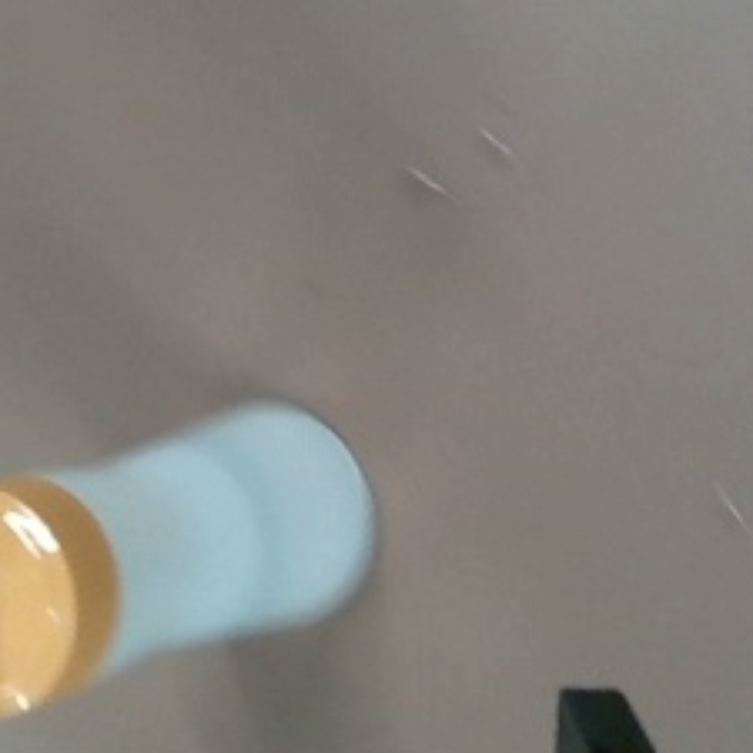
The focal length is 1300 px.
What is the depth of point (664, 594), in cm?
38.0
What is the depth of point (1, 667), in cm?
27.7
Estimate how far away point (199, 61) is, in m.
0.462
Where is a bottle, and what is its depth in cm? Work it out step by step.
Location: (45, 580)
Edge pixels: (74, 471), (128, 664)
Span in pixels = sqrt((128 - 74)^2 + (664 - 471)^2) = 200 px
Physical span: about 4.6 cm
Depth = focal length * physical span / span in pixels = 1300 * 4.6 / 200 = 29.9 cm
